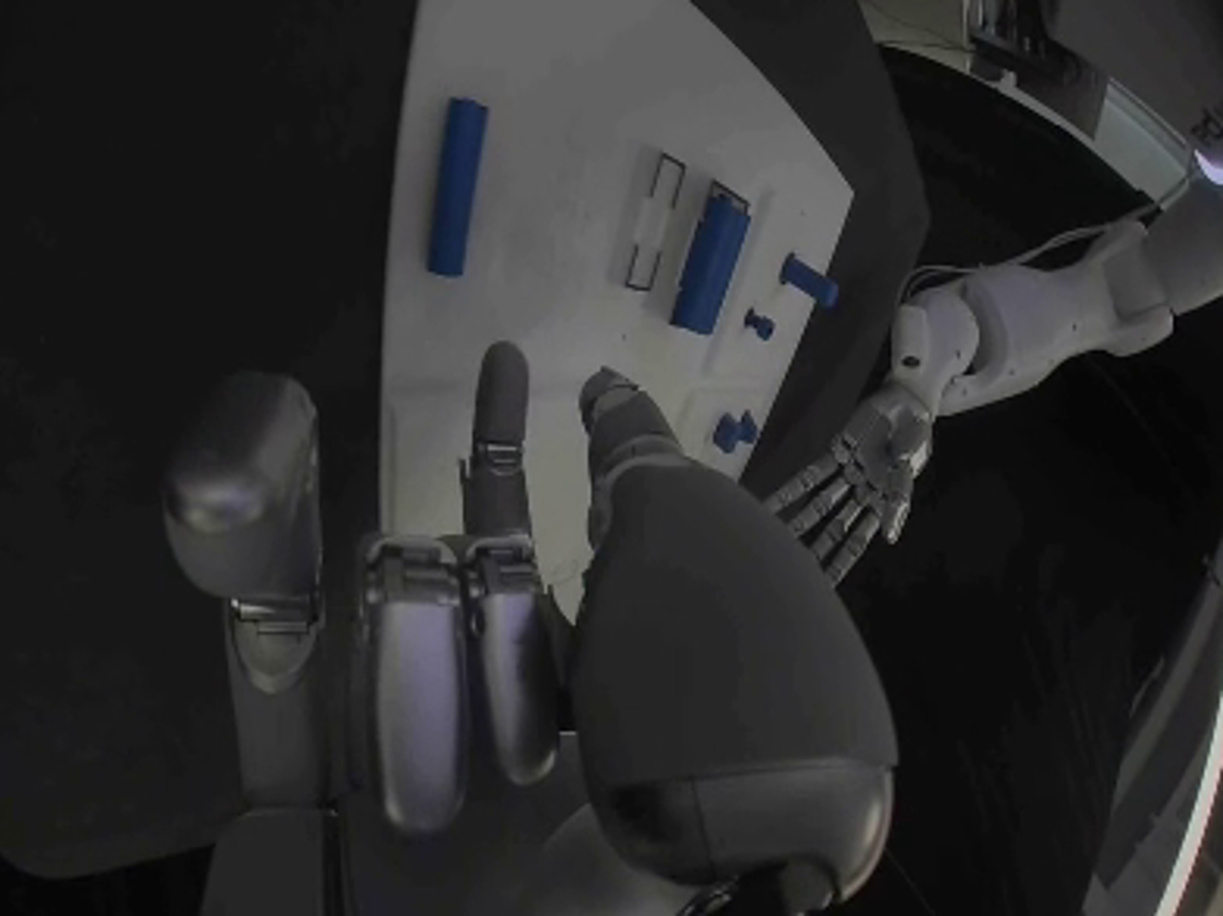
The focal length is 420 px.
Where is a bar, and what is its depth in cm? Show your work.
Location: (461, 179)
Edges: (442, 276), (469, 97)
Span in pixels = √((469 - 442)² + (276 - 97)²) = 181 px
Actual span ≈ 5.1 cm
Distance = focal length × actual span / span in pixels = 420 × 5.1 / 181 = 11.8 cm
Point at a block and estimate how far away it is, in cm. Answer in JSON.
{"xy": [711, 257], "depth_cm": 20.0}
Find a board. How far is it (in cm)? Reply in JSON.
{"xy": [564, 60], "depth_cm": 13.4}
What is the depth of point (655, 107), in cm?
16.6
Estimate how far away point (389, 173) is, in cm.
12.5
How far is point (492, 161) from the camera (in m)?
0.142
